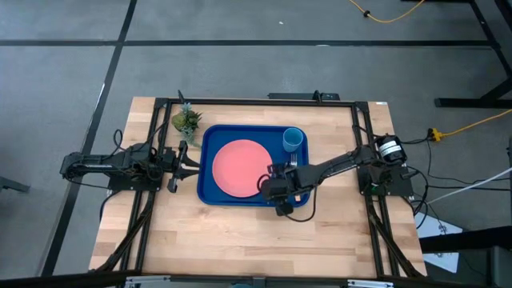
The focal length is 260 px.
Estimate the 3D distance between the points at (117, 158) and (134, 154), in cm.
12.0
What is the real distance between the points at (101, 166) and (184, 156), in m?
0.286
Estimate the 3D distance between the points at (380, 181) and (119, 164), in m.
0.902
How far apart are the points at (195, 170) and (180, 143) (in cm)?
11.2
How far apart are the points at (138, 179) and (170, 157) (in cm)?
21.7
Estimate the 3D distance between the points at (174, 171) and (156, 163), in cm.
7.0
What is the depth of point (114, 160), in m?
0.866
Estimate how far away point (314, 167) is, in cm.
74.5
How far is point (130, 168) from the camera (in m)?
0.837
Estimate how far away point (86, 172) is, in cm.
93.7
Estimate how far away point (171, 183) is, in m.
0.826
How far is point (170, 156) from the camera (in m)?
0.819
